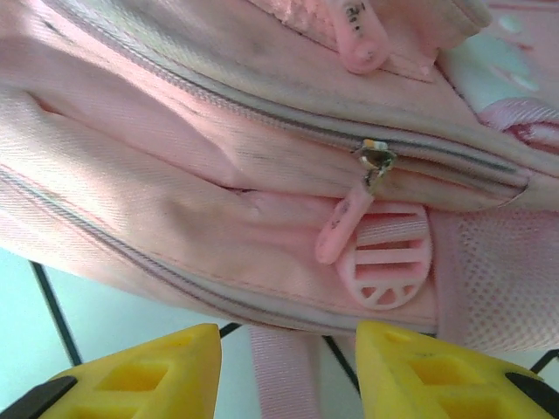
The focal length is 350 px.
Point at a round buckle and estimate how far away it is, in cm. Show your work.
Location: (384, 266)
Opposite edges: (361, 305), (419, 205)
Apparent size = √((419 − 361)² + (305 − 205)²) = 116 px
Physical size ≈ 4.2 cm
Depth = focal length × physical size / apparent size = 350 × 4.2 / 116 = 12.7 cm
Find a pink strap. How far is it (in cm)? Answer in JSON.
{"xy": [284, 376], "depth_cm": 15.4}
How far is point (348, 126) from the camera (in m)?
0.104
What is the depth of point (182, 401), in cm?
6.3
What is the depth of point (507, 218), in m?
0.136
